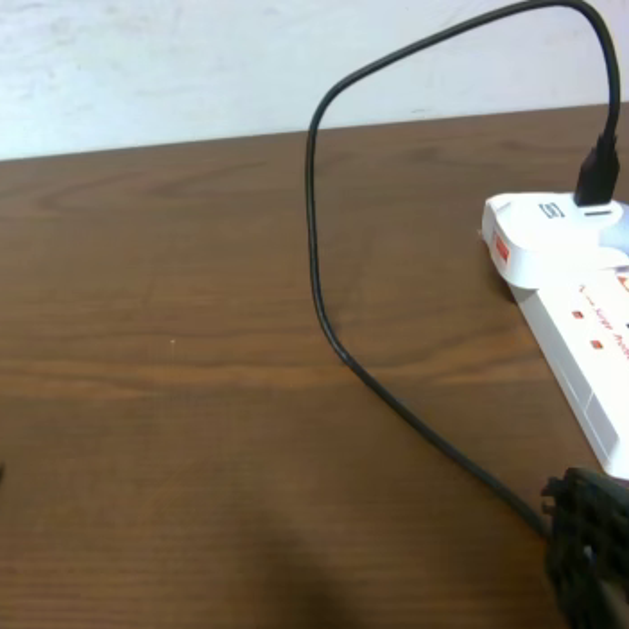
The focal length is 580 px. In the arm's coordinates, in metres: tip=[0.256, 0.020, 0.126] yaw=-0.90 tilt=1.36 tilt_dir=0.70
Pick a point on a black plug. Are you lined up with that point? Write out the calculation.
Black plug: at (601, 163)
Where the gripper would land, going straight down: below the picture
Offset right in the picture ≈ 0.168 m
Offset up in the picture ≈ 0.221 m
Picture right, in the arm's axes = (cos(yaw), sin(yaw)) = (cos(-0.90), sin(-0.90)) = (0.622, -0.783)
Picture up, in the arm's axes = (-sin(yaw), cos(yaw)) = (0.783, 0.622)
Move = offset right × picture right + offset up × picture up = 0.168 × (0.622, -0.783) + 0.221 × (0.783, 0.622) = (0.278, 0.006) m
Goal = tip + move = (0.256, 0.020) + (0.278, 0.006) = (0.534, 0.026) m
Distance to move = √(0.278² + 0.006²) = 0.278 m
Lined up (within 0.02 m)? 0.278 ≥ 0.02, so no
